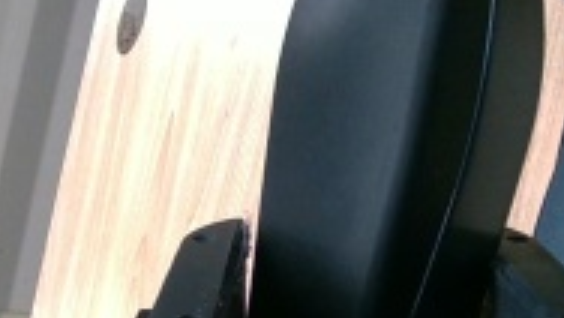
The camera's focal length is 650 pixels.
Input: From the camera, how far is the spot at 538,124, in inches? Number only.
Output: 7.2
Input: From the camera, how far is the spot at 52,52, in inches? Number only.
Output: 59.3
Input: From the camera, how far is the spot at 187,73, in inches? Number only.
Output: 14.7
